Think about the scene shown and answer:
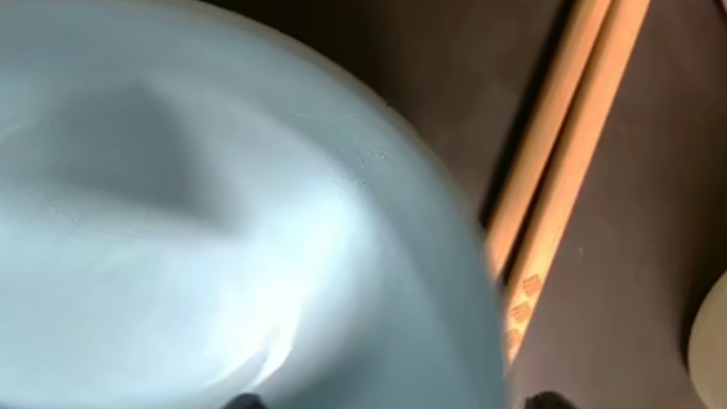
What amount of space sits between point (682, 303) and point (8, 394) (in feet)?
0.520

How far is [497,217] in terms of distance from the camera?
0.134 m

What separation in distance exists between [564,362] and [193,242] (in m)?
0.096

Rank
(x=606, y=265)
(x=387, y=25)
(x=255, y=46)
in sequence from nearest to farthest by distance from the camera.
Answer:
(x=255, y=46) < (x=387, y=25) < (x=606, y=265)

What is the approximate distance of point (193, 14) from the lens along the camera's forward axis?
0.075 meters

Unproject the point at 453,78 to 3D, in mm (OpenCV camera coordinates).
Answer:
(19, -26, 128)

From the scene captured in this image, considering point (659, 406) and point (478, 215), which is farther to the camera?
point (659, 406)

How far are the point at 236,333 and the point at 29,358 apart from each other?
0.138 ft

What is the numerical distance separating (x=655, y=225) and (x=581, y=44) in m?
0.050

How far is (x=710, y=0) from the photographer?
130mm

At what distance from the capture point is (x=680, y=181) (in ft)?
0.470

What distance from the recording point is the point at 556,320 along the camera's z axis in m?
0.150

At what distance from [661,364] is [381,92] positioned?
0.105 metres

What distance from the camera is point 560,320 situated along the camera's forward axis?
151 mm

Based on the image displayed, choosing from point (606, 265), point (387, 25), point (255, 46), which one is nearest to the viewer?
point (255, 46)

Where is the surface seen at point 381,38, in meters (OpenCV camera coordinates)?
(0.004, -0.033, 0.123)

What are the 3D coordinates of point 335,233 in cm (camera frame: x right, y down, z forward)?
(-0.6, 0.6, 13.0)

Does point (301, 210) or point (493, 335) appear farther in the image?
point (301, 210)

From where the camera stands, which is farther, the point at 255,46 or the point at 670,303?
the point at 670,303

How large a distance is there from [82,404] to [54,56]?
7.8 cm

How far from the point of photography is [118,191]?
0.125 metres

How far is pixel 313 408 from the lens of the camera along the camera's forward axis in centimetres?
14.2

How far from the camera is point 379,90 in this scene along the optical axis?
0.126 metres
